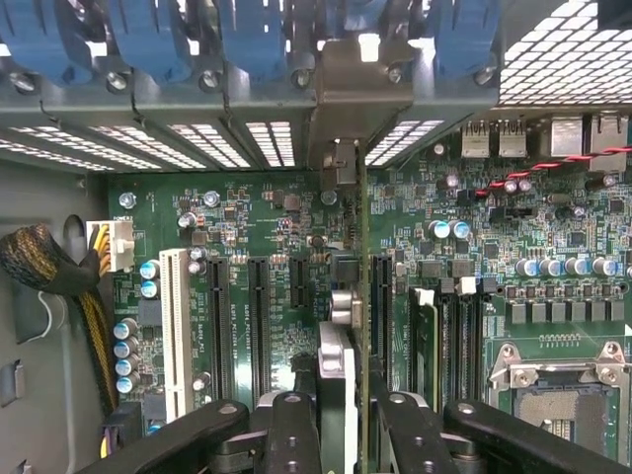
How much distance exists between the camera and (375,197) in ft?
0.645

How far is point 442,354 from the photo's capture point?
0.652 ft

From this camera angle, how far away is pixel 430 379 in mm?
189

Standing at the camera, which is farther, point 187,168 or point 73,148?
point 187,168

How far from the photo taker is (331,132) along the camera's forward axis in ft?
0.360

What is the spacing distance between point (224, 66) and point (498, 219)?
6.40 inches

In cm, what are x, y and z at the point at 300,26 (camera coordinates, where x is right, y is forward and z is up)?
(-0.3, 8.1, 4.5)

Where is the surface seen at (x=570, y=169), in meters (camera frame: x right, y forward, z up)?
(0.120, 0.181, 0.034)

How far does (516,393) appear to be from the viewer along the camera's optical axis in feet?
0.658

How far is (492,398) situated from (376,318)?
0.253 ft

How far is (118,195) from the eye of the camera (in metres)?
0.193

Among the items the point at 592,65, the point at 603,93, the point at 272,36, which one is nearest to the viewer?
the point at 272,36

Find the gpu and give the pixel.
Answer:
[362, 297]

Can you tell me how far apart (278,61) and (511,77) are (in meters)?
0.090

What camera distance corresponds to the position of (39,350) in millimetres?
153

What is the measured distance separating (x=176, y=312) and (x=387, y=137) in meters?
0.128

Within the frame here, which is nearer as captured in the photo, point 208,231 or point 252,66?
point 252,66

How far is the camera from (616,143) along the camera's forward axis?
0.555 ft
